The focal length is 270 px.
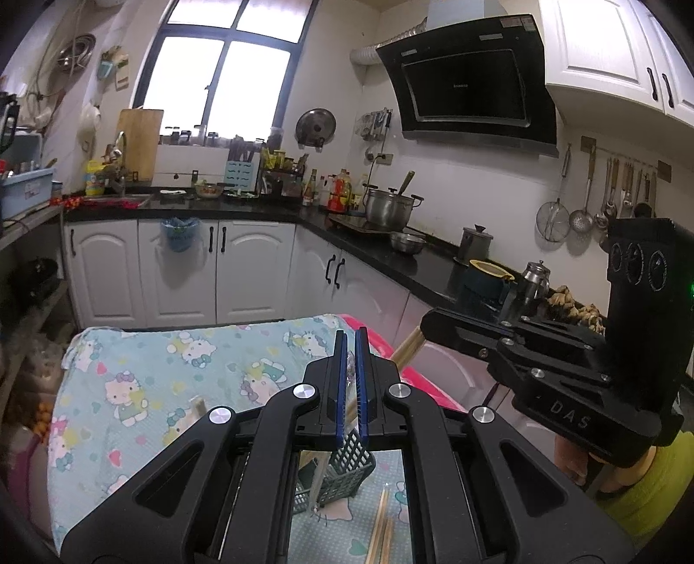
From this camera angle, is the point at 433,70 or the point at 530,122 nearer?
the point at 530,122

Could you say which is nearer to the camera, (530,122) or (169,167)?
(530,122)

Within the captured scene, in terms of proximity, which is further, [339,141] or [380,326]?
[339,141]

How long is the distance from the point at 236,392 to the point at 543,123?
1258mm

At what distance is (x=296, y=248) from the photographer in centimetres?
139.8

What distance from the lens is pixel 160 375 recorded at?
15.84 inches

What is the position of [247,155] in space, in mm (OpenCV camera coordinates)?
(-662, -805, 1571)

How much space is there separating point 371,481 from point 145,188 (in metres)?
1.80

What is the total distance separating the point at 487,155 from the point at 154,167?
1873 millimetres

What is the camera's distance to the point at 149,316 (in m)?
1.10

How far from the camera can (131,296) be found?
1009mm

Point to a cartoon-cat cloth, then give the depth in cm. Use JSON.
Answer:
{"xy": [143, 390], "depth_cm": 35.1}

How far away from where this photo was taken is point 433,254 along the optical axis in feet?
3.52

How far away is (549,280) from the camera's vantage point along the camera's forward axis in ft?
2.76

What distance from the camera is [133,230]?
36.08 inches

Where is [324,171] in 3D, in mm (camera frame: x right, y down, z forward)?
(-162, -771, 1857)

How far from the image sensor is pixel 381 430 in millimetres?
66

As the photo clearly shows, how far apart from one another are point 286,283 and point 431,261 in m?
0.84
